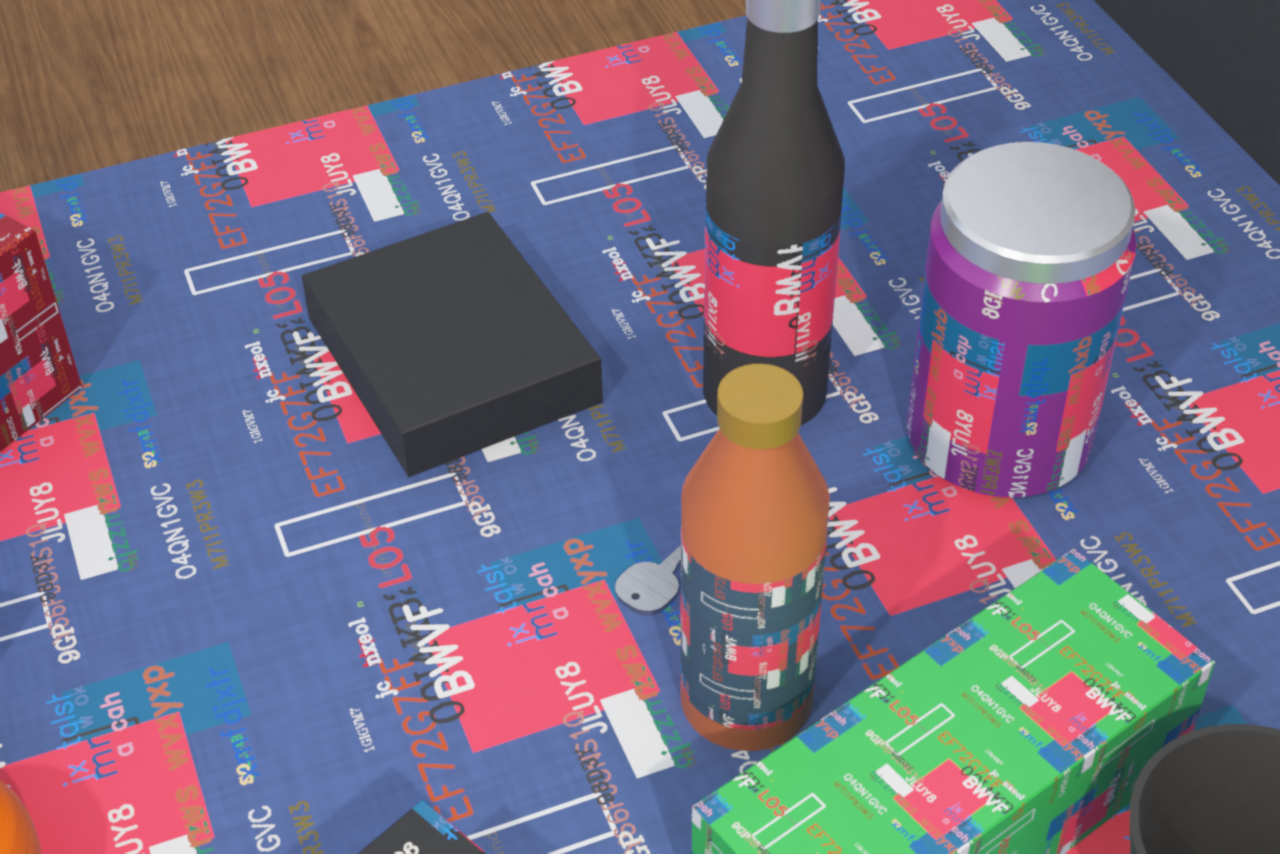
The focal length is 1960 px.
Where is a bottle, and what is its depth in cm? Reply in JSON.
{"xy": [752, 567], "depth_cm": 71.7}
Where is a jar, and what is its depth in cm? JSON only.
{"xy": [1019, 317], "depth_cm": 81.1}
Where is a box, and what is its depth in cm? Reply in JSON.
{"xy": [452, 342], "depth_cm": 92.7}
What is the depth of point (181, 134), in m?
2.592
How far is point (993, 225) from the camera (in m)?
0.806
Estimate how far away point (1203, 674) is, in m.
0.744
